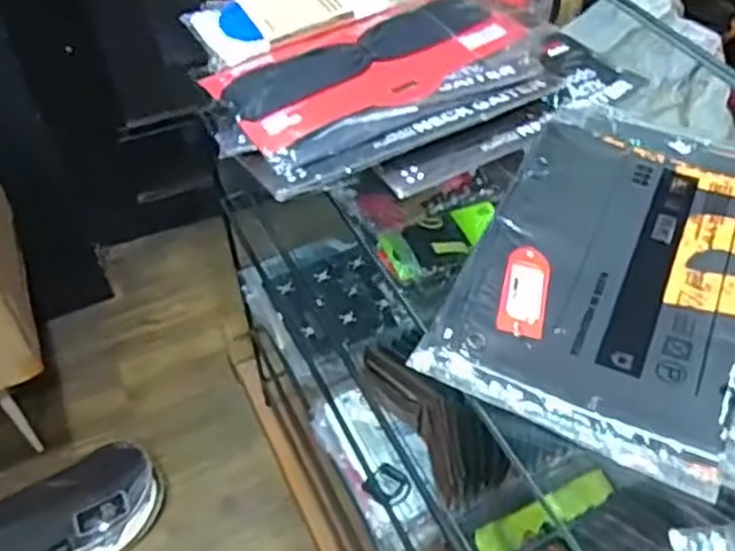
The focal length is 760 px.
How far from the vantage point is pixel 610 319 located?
1.562 feet

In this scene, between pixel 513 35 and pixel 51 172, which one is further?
pixel 51 172

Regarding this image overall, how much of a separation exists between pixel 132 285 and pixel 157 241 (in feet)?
0.44

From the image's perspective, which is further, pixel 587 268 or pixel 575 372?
pixel 587 268

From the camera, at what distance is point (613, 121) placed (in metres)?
0.60

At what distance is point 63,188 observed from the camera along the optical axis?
1.83 metres

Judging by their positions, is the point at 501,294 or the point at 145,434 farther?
the point at 145,434

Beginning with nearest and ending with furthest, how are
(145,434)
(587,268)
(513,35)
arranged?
(587,268), (513,35), (145,434)

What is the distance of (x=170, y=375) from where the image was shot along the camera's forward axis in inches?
74.35

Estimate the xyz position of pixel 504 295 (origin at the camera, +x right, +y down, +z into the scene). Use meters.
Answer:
(0.087, 0.013, 0.481)

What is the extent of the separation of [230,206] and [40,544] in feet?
2.75

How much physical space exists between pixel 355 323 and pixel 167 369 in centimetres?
83.5

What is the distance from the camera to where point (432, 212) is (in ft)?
3.58

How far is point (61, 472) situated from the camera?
5.324 feet

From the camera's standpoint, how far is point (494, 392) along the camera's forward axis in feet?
1.45

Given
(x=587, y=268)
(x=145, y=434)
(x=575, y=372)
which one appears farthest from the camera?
(x=145, y=434)

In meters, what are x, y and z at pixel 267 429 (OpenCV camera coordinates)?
(-0.220, 0.339, 1.686)

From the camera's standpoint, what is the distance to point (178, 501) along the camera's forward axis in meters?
1.64

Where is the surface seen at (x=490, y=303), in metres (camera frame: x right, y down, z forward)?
(0.078, 0.018, 0.478)

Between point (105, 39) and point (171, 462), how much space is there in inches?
36.80

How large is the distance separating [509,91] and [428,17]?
0.11 metres

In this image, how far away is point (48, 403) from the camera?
180.5 centimetres

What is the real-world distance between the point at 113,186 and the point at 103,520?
79.3 centimetres
